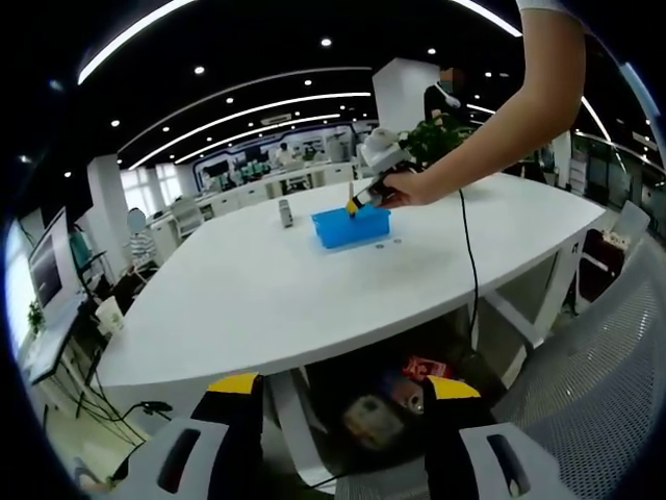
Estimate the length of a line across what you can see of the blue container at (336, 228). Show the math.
Physical size ≈ 16.5 cm
Edges: (316, 232), (388, 215)
Size in the image = √((388 − 316)² + (232 − 215)²) = 74 px
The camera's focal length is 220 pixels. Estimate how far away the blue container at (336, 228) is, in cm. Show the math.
Distance = focal length × physical size / size in the image = 220 × 16.5 / 74 = 49.1 cm
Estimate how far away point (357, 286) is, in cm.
34.3
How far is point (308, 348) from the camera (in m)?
0.249
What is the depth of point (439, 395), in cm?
8.0
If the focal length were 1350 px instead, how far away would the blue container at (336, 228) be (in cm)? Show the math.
Distance = focal length × physical size / size in the image = 1350 × 16.5 / 74 = 301.0 cm
